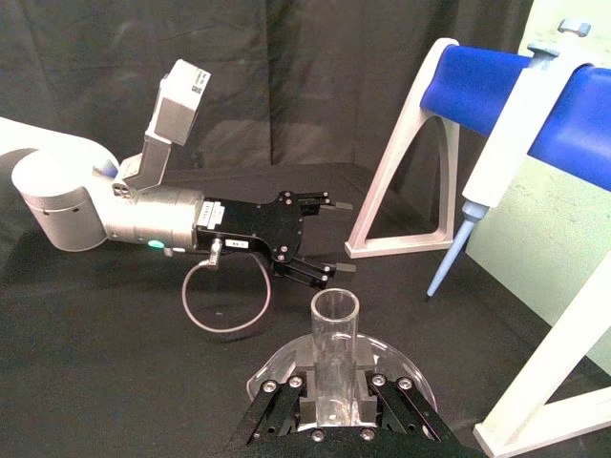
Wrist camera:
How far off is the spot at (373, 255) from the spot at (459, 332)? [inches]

6.1

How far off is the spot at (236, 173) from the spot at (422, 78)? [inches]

16.9

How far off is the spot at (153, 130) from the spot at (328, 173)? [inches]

21.3

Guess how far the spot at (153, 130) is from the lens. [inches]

10.1

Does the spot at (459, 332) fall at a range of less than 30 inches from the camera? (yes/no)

Yes.

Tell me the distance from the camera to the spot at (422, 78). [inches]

16.4

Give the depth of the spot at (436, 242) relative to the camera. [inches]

21.6

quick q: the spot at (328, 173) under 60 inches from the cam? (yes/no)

Yes.

